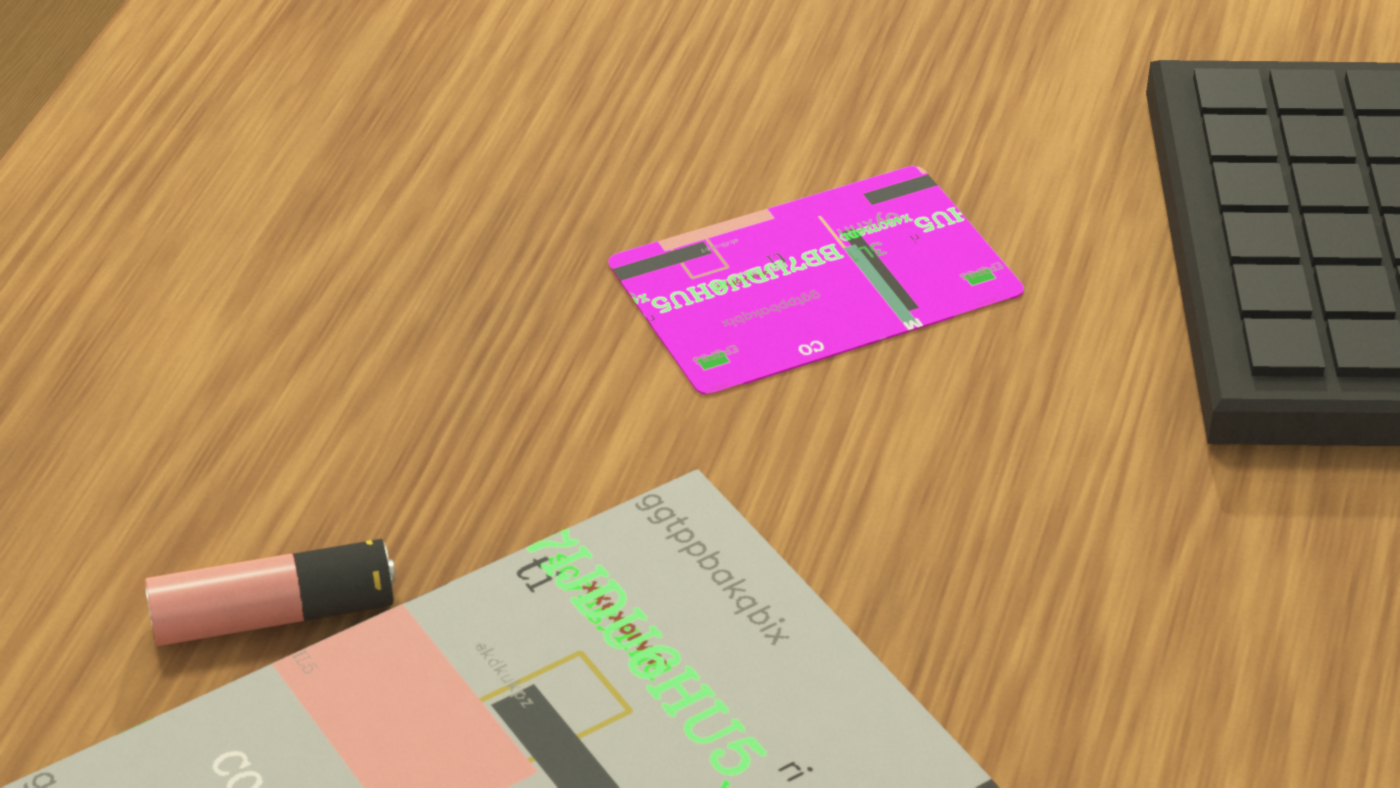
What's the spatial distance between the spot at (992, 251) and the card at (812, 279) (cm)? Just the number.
4.5

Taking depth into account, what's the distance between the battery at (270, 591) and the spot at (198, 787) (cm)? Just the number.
6.8

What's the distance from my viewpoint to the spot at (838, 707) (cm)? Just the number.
56.3

